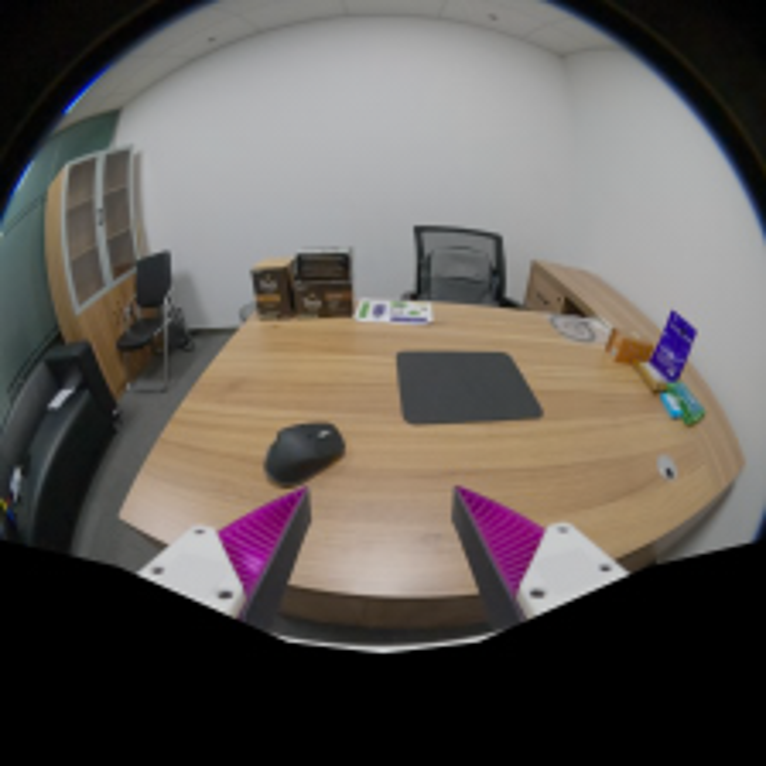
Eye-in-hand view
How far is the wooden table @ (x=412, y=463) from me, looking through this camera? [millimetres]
406 mm.
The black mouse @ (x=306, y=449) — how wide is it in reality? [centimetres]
I'd say 6.8 cm.
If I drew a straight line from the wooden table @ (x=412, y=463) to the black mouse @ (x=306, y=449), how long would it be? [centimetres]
It's about 14.6 cm.
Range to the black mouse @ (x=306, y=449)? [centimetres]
The black mouse @ (x=306, y=449) sits about 37.1 cm away.
